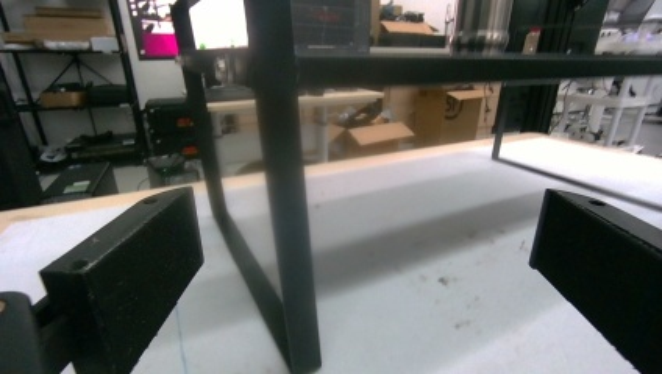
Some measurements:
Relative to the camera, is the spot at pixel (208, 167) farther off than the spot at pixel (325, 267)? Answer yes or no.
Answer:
yes
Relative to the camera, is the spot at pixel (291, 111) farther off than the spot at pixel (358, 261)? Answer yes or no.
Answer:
no
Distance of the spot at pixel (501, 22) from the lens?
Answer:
Roughly 241 millimeters.
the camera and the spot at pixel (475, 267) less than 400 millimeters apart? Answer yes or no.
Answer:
yes
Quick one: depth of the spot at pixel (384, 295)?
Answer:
Roughly 225 millimeters.
